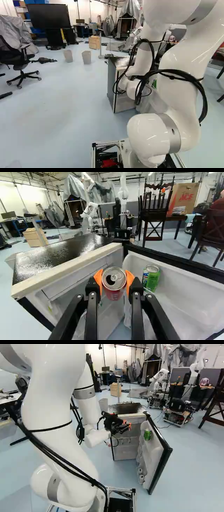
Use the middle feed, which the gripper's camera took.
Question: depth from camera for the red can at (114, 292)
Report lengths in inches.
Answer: ~7.0 in

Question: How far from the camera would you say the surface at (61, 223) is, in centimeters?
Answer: ~662.8 cm

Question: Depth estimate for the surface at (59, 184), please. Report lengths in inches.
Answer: ~246.6 in

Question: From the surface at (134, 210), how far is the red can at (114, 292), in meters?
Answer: ~3.564 m

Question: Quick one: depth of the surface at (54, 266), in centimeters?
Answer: ~31.1 cm

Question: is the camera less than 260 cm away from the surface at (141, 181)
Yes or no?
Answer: no

